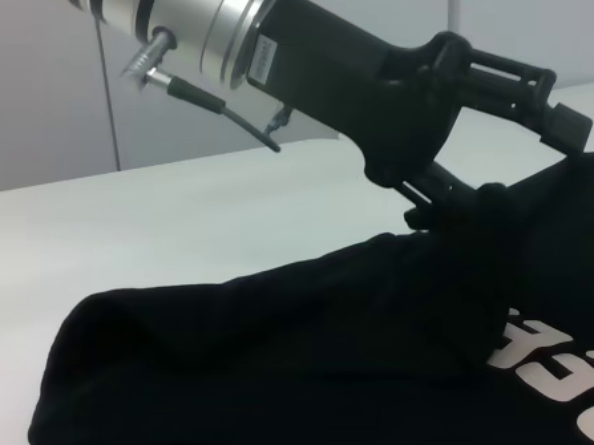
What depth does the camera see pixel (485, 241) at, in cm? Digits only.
41.5
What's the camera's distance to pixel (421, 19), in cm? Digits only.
94.6
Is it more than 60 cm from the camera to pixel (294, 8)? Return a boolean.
false
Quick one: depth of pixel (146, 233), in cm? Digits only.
60.7
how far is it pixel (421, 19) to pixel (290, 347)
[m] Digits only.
0.632
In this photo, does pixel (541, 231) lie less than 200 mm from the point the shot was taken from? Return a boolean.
false
